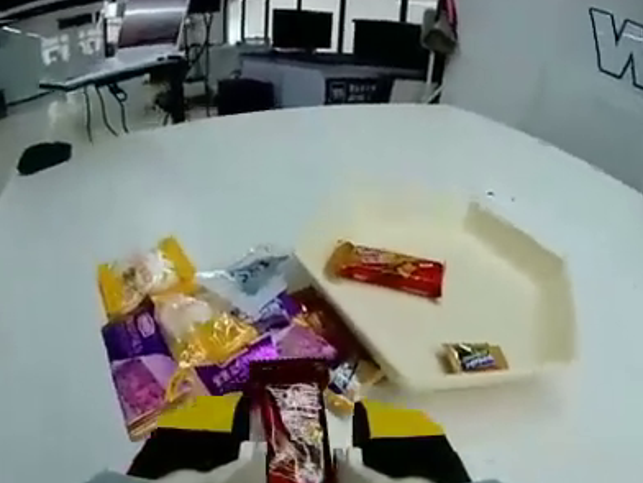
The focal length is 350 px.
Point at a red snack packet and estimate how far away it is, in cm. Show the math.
Location: (364, 265)
Edges: (330, 256), (442, 282)
Apparent size = √((442 - 330)² + (282 - 256)²) = 115 px
Actual size ≈ 8.2 cm
Distance from the camera = focal length · actual size / apparent size = 350 · 8.2 / 115 = 25.0 cm
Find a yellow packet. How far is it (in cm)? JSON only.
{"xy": [161, 270], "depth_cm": 22.9}
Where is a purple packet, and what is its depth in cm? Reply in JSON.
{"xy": [222, 380], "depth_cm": 16.4}
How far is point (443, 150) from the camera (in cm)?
54.9
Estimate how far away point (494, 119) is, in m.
2.11
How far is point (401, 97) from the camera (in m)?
2.32
